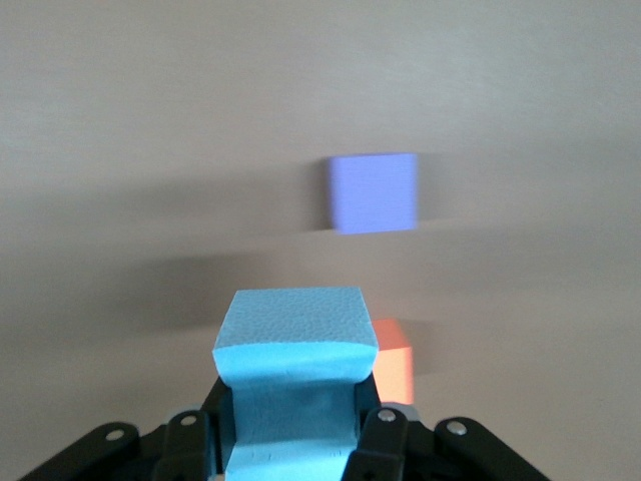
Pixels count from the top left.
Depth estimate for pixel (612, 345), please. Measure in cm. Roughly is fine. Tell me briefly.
From where the picture was taken, pixel (612, 345) is about 42 cm away.

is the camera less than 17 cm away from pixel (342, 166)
No

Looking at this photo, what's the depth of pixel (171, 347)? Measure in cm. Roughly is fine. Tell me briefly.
The distance between the lens and pixel (171, 347) is 39 cm.

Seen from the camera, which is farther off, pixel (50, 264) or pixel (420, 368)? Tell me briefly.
From the camera's viewpoint, the farther of pixel (50, 264) and pixel (420, 368) is pixel (420, 368).

